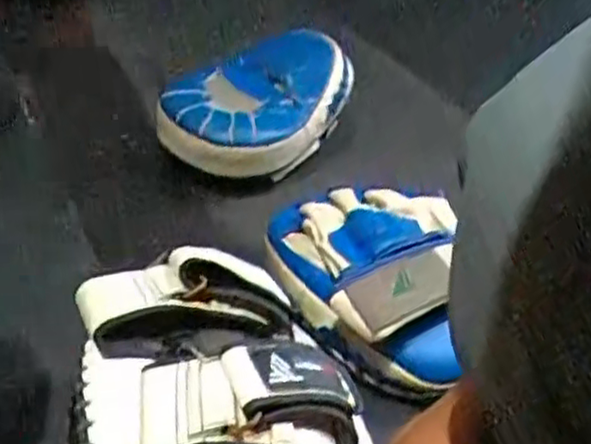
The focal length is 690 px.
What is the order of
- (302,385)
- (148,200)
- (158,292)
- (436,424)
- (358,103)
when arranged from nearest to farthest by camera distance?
(436,424)
(302,385)
(158,292)
(148,200)
(358,103)

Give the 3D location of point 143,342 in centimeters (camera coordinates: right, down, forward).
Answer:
(-10.7, 8.5, 48.1)

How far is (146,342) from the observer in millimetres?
482

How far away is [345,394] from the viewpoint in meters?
0.447

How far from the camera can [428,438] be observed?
0.288 m

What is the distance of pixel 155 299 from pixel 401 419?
0.269 m

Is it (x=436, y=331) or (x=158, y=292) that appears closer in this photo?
(x=158, y=292)

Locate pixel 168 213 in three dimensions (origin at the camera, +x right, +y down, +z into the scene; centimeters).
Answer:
(-15.8, -1.0, 85.4)

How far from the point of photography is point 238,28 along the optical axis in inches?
25.44

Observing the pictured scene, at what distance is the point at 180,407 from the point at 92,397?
0.068 meters

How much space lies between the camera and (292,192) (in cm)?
93.1

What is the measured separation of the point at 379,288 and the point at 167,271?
17.4 cm

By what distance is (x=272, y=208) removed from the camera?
3.059 ft

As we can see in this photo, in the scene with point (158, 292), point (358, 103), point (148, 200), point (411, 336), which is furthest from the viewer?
point (358, 103)

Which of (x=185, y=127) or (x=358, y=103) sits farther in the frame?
(x=358, y=103)

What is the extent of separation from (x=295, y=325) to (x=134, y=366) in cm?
13.2

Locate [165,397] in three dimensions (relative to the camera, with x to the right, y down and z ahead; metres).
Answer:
(-0.082, 0.110, 0.431)

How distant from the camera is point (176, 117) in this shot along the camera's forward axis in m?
0.843

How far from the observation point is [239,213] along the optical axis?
890 mm

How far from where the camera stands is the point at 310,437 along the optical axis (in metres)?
0.424
